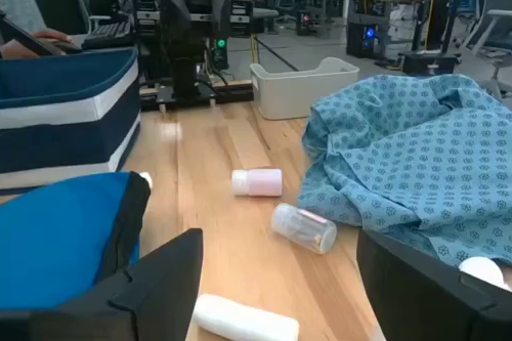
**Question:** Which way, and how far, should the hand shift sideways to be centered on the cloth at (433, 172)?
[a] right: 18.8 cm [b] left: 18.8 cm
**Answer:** [a]

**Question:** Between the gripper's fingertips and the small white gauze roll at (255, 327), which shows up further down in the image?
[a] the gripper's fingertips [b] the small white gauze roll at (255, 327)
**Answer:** [b]

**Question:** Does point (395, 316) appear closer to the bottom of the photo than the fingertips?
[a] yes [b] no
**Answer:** [a]

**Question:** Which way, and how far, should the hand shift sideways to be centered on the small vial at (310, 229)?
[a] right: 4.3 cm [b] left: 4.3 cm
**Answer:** [a]

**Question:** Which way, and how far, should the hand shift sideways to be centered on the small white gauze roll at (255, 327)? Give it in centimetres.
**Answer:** left: 1.0 cm

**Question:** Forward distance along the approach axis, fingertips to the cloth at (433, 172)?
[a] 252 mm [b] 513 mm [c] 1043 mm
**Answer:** [a]

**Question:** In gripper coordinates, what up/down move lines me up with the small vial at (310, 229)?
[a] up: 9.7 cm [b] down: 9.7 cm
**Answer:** [b]

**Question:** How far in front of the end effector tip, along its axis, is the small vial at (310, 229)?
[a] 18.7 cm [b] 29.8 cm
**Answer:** [a]

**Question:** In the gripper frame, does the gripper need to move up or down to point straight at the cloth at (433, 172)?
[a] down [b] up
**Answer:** [a]

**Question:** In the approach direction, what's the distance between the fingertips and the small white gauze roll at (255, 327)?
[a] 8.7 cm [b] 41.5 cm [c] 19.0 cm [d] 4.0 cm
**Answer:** [a]

